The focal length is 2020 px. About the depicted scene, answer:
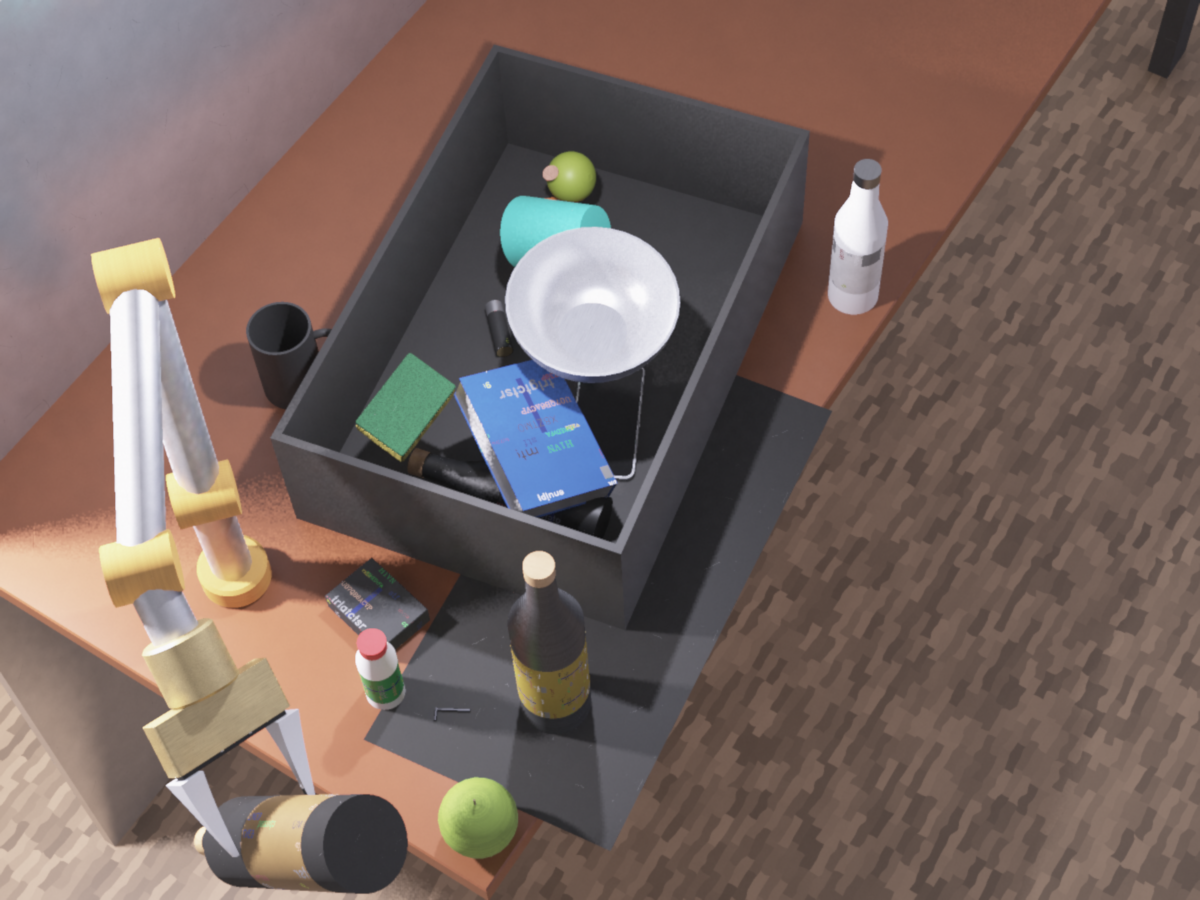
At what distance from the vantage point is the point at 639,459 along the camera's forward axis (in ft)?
7.568

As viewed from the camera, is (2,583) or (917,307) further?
(917,307)

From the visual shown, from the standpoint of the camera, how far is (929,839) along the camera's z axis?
9.926 ft

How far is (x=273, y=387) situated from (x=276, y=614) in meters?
0.276

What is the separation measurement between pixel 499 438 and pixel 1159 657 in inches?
56.65

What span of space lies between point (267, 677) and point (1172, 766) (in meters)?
1.675

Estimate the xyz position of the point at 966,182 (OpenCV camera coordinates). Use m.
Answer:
(0.456, -0.333, 2.509)

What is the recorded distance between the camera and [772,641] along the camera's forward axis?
10.532ft

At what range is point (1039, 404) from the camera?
3.430 meters

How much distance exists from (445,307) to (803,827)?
1080 mm

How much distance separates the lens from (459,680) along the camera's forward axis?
2170mm

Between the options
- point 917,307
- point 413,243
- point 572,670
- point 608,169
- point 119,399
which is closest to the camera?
point 119,399

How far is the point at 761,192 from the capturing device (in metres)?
2.452

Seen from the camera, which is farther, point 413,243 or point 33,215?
point 413,243

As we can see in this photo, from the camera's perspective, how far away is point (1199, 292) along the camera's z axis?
3.542m

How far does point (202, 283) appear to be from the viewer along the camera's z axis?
2.468 metres

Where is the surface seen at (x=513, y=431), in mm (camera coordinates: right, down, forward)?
(-94, -20, 2192)
